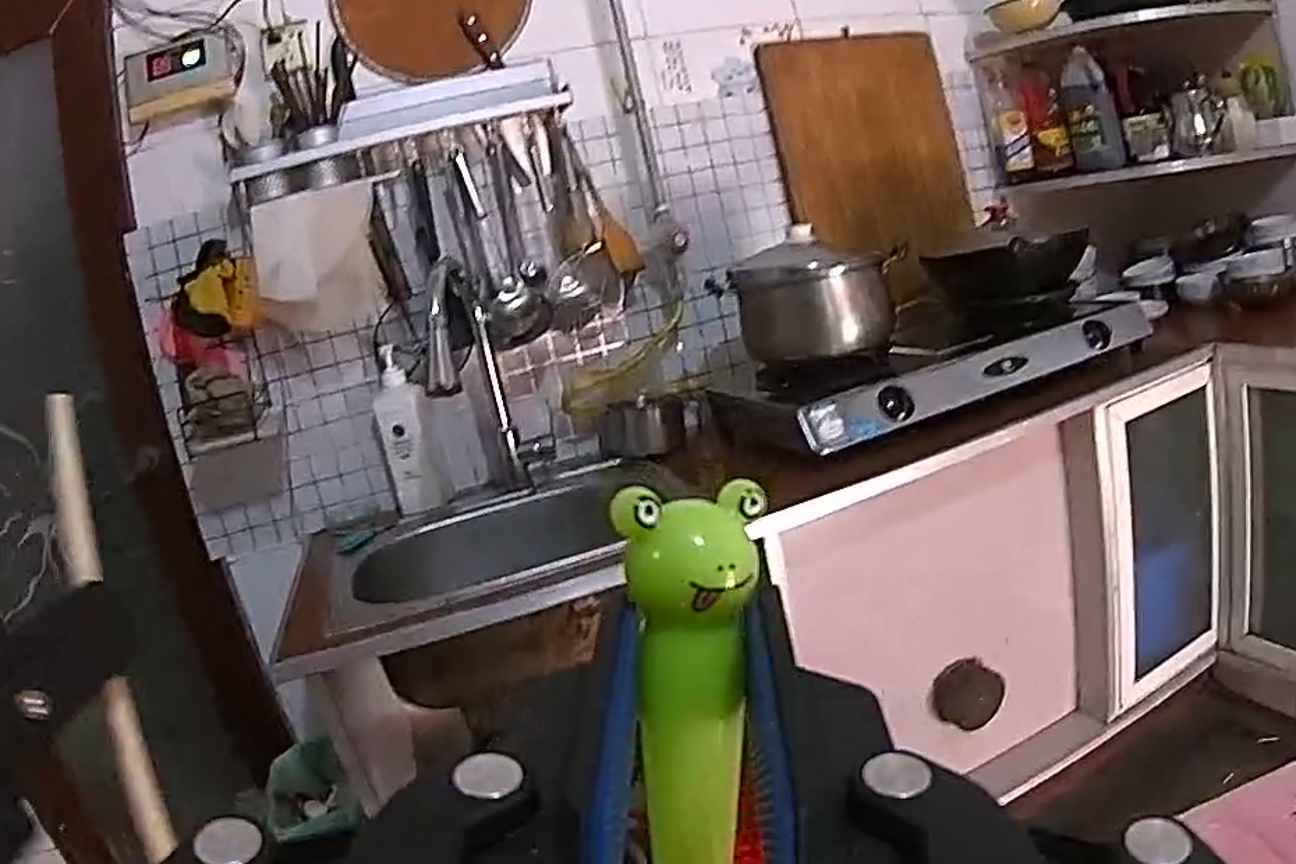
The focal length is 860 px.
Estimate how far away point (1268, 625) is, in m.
1.316
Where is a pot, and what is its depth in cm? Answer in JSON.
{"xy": [810, 300], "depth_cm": 124.8}
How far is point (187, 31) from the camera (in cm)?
123.6
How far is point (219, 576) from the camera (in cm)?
135.6
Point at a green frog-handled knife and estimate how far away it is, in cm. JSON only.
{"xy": [694, 565], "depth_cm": 11.1}
